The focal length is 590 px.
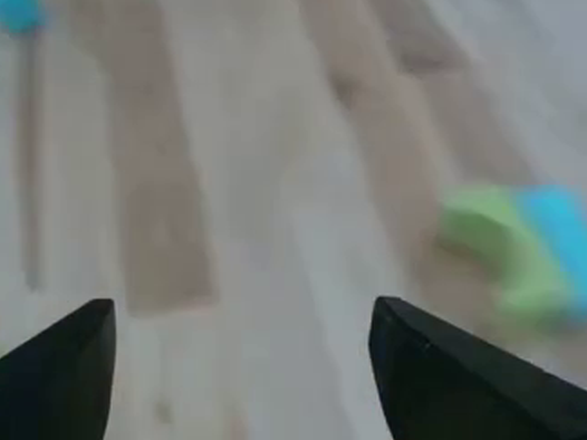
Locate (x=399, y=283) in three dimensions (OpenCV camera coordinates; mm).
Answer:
(48, 30, 291)

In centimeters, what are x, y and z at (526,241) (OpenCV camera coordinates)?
(9.5, 0.9, 26.8)

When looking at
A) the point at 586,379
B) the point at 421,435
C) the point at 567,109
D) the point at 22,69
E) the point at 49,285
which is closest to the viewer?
the point at 421,435

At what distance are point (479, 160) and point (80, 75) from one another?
247 mm

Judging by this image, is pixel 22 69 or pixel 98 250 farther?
pixel 22 69

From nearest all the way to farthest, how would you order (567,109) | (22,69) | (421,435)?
(421,435) → (567,109) → (22,69)

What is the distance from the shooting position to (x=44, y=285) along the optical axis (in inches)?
11.47

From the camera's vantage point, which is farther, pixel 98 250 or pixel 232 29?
pixel 232 29

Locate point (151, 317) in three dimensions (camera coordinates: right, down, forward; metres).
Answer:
(-0.070, 0.048, 0.282)

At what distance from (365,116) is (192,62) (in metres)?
0.116

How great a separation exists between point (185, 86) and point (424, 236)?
16.9cm

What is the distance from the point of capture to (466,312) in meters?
0.284

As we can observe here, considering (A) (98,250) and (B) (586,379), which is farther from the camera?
(A) (98,250)

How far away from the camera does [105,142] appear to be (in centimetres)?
34.2

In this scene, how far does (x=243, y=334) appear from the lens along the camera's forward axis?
0.278 metres

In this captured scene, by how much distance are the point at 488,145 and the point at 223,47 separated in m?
0.169

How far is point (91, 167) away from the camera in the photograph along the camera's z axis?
0.332m

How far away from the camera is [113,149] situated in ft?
1.109

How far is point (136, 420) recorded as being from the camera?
0.255 m

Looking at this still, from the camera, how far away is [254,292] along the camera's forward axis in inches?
11.36

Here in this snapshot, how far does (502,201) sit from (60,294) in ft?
0.703

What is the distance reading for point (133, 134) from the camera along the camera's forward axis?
344mm

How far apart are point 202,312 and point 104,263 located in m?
0.060
